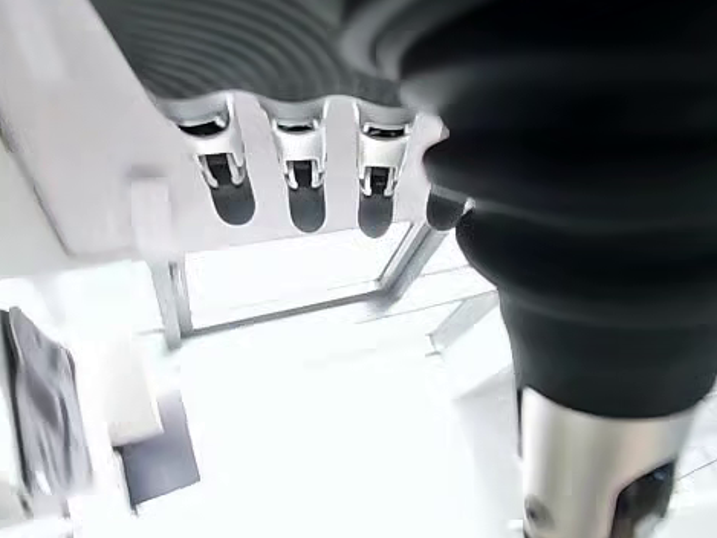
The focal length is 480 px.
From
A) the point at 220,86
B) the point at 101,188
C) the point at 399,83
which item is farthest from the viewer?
the point at 101,188

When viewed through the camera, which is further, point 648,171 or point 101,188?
point 101,188

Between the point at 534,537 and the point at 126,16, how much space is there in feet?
0.35

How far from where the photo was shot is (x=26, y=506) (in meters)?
0.37

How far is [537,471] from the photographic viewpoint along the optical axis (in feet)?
0.24

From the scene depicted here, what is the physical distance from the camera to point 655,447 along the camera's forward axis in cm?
6.2

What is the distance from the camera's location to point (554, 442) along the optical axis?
0.219 ft

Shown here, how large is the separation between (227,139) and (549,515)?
0.413 feet

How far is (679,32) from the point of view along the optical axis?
0.04m

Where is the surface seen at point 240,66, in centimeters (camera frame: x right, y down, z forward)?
(-2.1, -3.6, 9.3)

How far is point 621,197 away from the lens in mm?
49

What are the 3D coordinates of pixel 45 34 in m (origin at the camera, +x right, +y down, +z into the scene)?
(-0.375, -0.278, 0.625)

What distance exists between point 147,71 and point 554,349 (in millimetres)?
91

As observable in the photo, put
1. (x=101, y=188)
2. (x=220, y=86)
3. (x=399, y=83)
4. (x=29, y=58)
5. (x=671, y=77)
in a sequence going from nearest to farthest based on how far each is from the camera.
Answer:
1. (x=671, y=77)
2. (x=399, y=83)
3. (x=220, y=86)
4. (x=29, y=58)
5. (x=101, y=188)

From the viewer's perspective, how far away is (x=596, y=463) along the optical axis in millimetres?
64

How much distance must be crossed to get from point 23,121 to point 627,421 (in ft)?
2.77

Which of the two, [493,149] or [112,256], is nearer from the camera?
[493,149]

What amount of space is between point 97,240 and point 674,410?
1.05m

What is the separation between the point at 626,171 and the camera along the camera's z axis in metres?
0.05

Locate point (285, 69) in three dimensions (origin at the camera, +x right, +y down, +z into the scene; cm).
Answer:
(-1.3, -3.5, 9.0)

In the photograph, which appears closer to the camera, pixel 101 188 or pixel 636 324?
pixel 636 324

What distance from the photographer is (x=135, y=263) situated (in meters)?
1.06

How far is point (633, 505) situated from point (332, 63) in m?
0.09
